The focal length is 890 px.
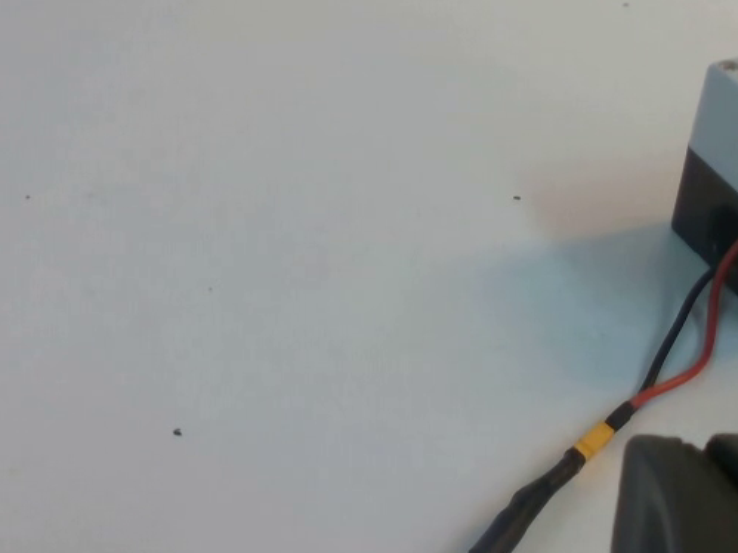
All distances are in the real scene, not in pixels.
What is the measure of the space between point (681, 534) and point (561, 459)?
0.187 metres

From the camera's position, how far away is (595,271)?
0.337 metres

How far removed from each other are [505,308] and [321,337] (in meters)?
0.067

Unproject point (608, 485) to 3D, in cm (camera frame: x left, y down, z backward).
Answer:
(-7.0, 6.1, -26.3)

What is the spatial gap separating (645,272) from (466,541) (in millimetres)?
136

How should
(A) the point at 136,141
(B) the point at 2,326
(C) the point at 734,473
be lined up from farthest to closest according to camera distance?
(A) the point at 136,141, (B) the point at 2,326, (C) the point at 734,473

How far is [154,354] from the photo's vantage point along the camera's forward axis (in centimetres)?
31.6

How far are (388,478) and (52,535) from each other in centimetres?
10.0

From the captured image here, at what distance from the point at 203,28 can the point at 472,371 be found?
1.019 ft

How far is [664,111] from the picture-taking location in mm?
422

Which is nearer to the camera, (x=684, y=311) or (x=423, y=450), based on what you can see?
(x=423, y=450)

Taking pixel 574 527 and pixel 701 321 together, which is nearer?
pixel 574 527

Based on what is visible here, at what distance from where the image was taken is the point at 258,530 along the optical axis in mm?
257

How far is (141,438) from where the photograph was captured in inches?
11.24

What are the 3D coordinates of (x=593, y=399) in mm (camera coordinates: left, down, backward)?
(-72, 40, -289)

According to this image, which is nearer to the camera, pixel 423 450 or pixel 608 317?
pixel 423 450

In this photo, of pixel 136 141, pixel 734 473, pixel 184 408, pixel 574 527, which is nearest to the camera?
pixel 734 473

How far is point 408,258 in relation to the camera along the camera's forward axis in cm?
34.9

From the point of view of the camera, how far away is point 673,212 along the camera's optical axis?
1.190ft

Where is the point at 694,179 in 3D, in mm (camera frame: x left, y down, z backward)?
(-116, -34, -328)

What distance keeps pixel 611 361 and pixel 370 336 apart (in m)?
0.082

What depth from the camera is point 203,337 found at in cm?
32.1

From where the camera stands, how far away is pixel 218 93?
46.1 cm
